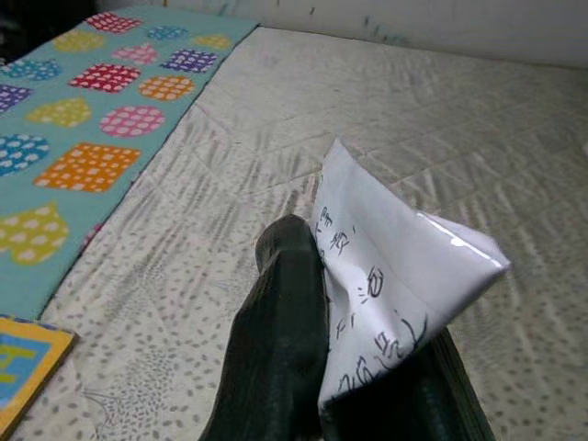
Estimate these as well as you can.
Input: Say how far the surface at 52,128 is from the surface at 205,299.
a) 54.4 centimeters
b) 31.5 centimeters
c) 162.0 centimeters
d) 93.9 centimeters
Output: a
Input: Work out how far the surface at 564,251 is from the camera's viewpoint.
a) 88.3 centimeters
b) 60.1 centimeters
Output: b
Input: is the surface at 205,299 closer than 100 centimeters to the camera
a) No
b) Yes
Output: b
